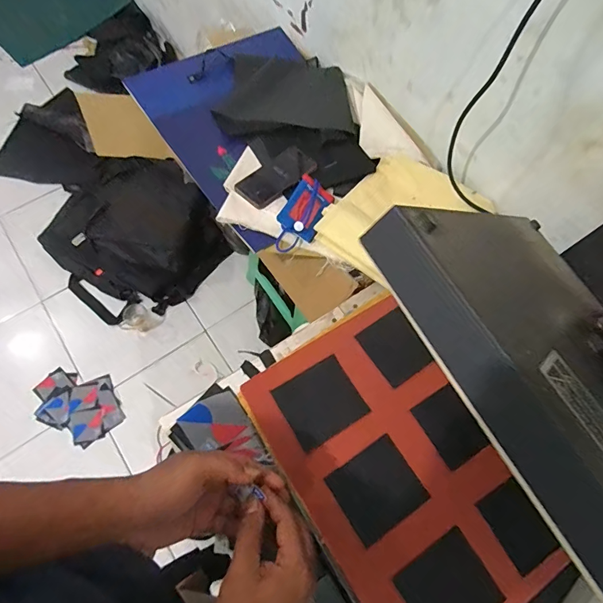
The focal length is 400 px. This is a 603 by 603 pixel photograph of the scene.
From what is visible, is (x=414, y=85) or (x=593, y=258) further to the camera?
(x=414, y=85)

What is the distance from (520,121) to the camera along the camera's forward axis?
0.653m

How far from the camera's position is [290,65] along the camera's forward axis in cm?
91.9

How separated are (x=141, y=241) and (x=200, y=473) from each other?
43.67 inches

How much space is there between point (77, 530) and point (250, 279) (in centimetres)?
108.7

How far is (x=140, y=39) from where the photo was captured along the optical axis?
1747 mm

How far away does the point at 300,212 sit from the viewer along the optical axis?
2.408ft

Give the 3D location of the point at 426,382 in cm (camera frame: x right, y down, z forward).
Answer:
(16.7, 10.9, 54.1)

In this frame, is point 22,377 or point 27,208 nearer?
point 22,377

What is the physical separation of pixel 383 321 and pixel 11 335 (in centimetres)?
121.6

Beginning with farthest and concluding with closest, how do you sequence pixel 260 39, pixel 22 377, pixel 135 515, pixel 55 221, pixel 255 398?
pixel 55 221 → pixel 22 377 → pixel 260 39 → pixel 255 398 → pixel 135 515

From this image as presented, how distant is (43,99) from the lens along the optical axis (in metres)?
1.654

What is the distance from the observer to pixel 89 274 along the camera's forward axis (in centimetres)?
134.3

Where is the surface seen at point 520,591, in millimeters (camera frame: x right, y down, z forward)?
(248, 328, 457)

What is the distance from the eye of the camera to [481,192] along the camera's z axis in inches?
30.69

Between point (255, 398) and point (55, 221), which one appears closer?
point (255, 398)

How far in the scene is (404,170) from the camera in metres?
0.831

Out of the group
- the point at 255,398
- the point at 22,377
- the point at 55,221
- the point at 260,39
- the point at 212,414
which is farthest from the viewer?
the point at 55,221

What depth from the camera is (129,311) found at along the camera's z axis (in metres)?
1.315

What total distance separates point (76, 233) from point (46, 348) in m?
0.398

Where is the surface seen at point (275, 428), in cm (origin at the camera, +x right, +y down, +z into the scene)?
(-3.3, 16.2, 51.3)

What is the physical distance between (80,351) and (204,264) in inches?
18.67

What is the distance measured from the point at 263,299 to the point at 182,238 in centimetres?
34.2
